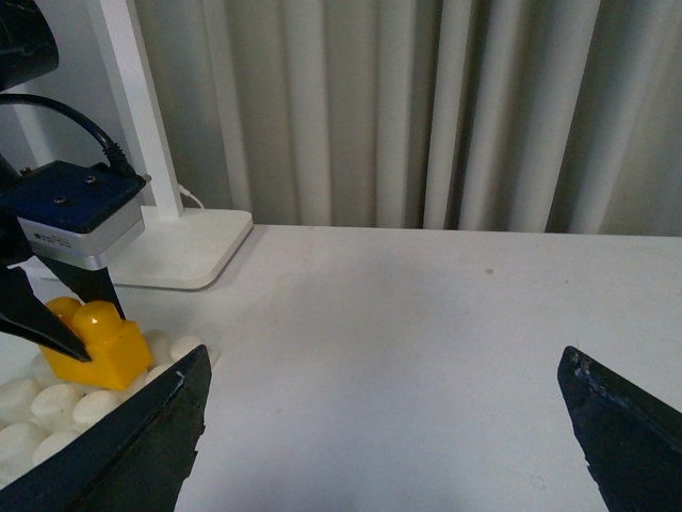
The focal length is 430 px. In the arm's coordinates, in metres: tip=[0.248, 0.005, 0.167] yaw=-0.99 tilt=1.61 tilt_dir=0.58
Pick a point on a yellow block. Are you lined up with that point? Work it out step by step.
Yellow block: at (119, 352)
Spot straight below the gripper: below the picture
Error right in the picture ≈ -0.150 m
Error up in the picture ≈ 0.128 m
Picture right, in the arm's axes = (cos(yaw), sin(yaw)) = (cos(-0.99), sin(-0.99)) = (0.549, -0.836)
Picture up, in the arm's axes = (-sin(yaw), cos(yaw)) = (0.836, 0.549)
Move = error right * picture right + error up * picture up = -0.150 * (0.549, -0.836) + 0.128 * (0.836, 0.549) = (0.025, 0.196) m
New position = tip + move = (0.248, 0.005) + (0.025, 0.196) = (0.273, 0.201) m
Length of the move = sqrt(0.025^2 + 0.196^2) = 0.198 m
Lined up (within 0.02 m)? 0.198 >= 0.02, so no
